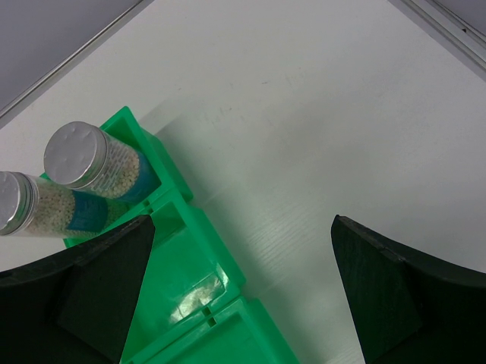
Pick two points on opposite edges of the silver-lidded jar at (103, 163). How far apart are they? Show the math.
Real span ≈ 5.4 cm
Endpoints: (92, 193), (113, 137)
Apparent span = sqrt((113 - 92)^2 + (193 - 137)^2) = 60 px
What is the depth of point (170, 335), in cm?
26.6
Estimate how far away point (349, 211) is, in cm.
32.2
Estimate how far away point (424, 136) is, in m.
0.32
